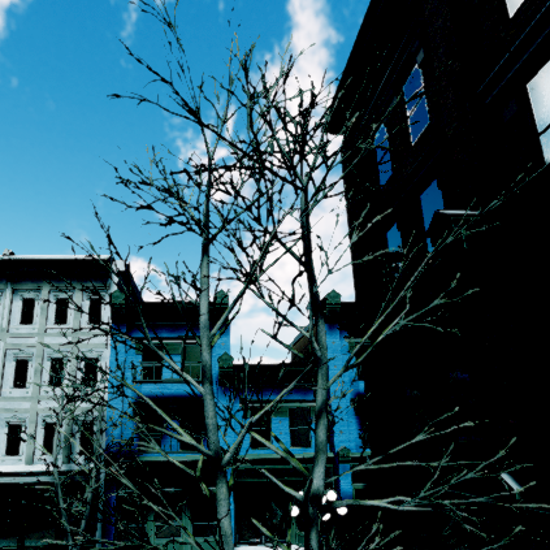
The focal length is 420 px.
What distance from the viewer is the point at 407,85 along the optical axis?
36.1 ft

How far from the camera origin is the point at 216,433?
5444mm

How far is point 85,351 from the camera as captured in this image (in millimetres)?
18565

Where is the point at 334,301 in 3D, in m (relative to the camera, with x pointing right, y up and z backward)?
(2.73, -1.40, -20.35)

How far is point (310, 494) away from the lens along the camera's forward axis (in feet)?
17.6

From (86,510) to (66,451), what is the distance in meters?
3.26

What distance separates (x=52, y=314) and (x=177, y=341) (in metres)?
6.32

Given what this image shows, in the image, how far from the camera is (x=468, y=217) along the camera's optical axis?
23.8 feet

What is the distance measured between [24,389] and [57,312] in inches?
154

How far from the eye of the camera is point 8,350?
1811cm

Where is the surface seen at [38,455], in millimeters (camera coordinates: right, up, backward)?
(-10578, -8096, -16666)

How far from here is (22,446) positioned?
54.7ft

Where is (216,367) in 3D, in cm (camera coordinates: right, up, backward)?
(-280, -440, -1882)

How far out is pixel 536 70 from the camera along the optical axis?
7091 millimetres

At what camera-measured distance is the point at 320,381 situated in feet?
19.7

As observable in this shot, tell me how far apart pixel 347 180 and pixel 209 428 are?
10262mm

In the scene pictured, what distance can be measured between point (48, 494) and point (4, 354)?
6.87 metres

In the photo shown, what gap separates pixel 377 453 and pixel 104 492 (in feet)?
38.5
